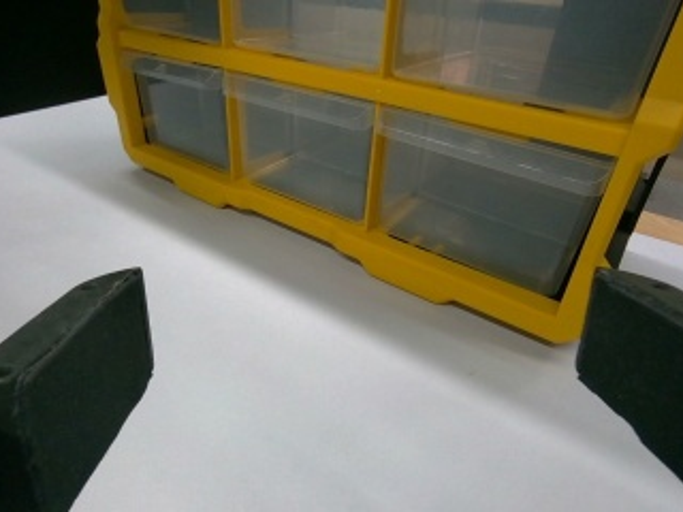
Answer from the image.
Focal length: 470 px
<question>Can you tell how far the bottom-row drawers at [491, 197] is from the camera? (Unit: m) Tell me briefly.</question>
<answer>I'd estimate 0.249 m.</answer>
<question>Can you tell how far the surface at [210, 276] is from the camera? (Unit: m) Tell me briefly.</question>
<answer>I'd estimate 0.290 m.</answer>
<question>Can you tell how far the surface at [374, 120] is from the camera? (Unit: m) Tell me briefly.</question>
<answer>I'd estimate 0.256 m.</answer>
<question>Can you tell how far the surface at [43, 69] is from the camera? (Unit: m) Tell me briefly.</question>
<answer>I'd estimate 1.150 m.</answer>
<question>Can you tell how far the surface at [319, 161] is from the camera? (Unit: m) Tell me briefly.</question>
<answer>I'd estimate 0.307 m.</answer>
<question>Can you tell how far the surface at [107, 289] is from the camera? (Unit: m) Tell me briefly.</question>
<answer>I'd estimate 0.081 m.</answer>
